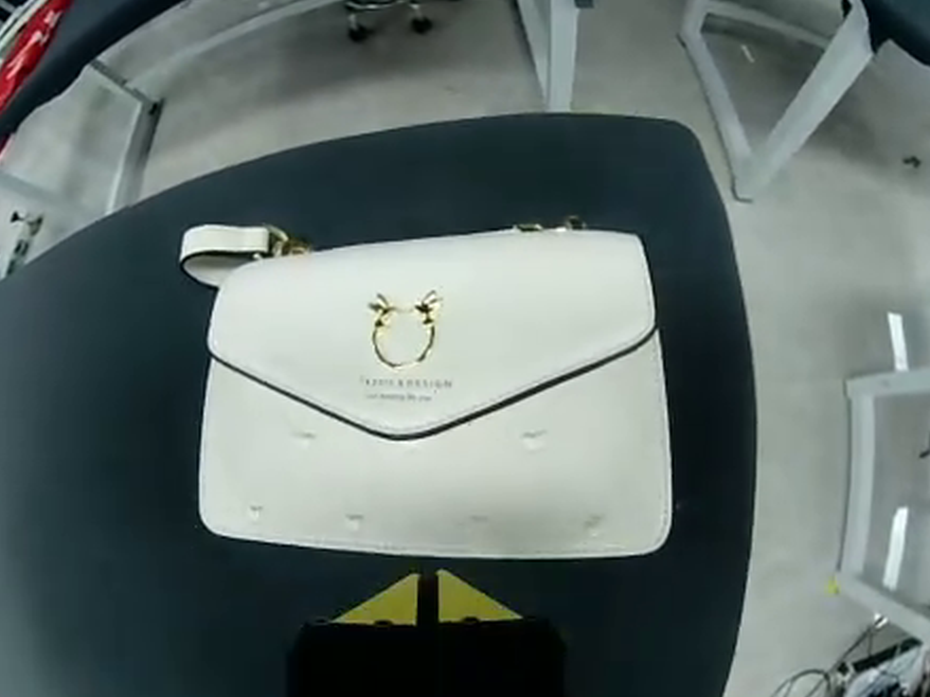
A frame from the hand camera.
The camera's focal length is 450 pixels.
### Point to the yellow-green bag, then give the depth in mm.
not in this picture

